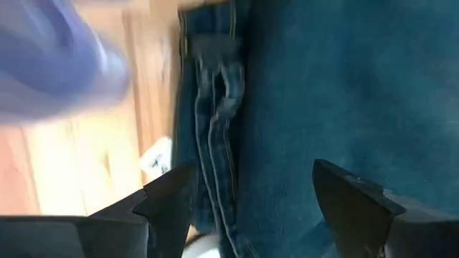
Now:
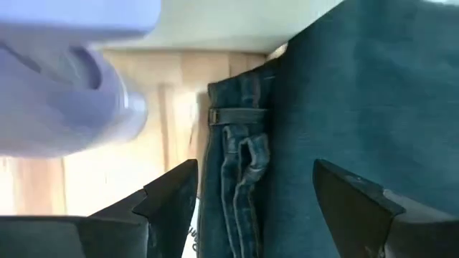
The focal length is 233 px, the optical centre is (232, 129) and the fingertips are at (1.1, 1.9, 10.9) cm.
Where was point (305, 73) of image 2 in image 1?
[285, 3]
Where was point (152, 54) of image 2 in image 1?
out of view
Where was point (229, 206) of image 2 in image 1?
[204, 144]
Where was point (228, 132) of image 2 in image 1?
[201, 63]
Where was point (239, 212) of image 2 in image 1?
[214, 150]
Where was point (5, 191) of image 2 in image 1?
out of view
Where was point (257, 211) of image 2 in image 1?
[232, 144]
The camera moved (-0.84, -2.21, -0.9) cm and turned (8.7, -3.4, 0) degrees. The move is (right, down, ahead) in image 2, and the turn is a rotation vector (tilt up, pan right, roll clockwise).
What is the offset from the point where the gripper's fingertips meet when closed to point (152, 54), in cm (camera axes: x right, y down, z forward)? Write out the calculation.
In image 1: out of view, so can't triangulate
Depth ~ 19.6 cm
Right of the camera = (x - centre x) * depth / focal length = (152 - 232) * 19.6 / 233 = -6.7 cm
Down from the camera = (y - centre y) * depth / focal length = (54 - 129) * 19.6 / 233 = -6.3 cm
From the fingertips = (right, down, depth) - fingertips = (-6.7, -6.3, 19.6) - (1.1, 1.9, 10.9) = (-7.8, -8.2, 8.7) cm
Between the fingers? no
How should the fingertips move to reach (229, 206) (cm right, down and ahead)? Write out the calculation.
In image 1: (204, 144)
Lens distortion: small
Corrected for the turn = (204, 144) rotated by (-8.7, 3.4, 0) degrees = (218, 180)
Disparity in y = 180 - 206 = -26 px
Pixels from centre = 180 - 129 = 51 px
Depth = (focal length * move down - pixels from centre * move ahead) / disparity = (233 * (-2.21) - 51 * (-0.9)) / (-26) = (-514.93 - (-45.9)) / (-26) = -469.03 / (-26) = 18.0 cm
Right of the camera = (x - centre x) * depth / focal length = (229 - 232) * 18.0 / 233 = -0.2 cm
Down from the camera = (y - centre y) * depth / focal length = (206 - 129) * 18.0 / 233 = 5.9 cm
From the fingertips = (right, down, depth) - fingertips = (-0.2, 5.9, 18.0) - (1.1, 1.9, 10.9) = (-1.3, 4.0, 7.1) cm
Between the fingers? no
